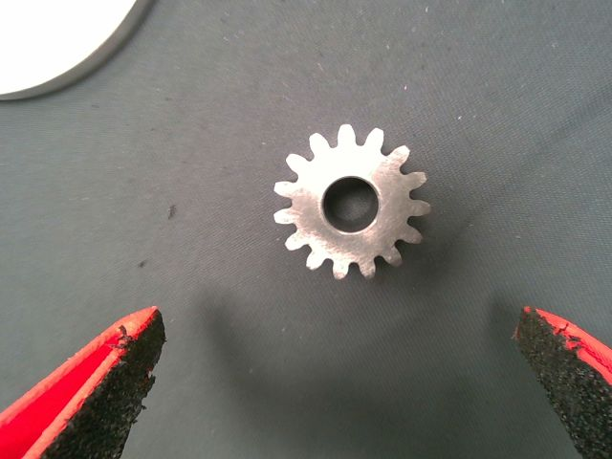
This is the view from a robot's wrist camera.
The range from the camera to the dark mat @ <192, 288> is 0.132 meters.
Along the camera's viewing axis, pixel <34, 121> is 0.126 meters out.
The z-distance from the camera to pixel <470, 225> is 0.118 meters.
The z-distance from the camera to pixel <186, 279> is 0.131 meters.
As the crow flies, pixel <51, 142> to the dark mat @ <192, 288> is 0.070 meters.
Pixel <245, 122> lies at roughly 0.120 meters from the camera.
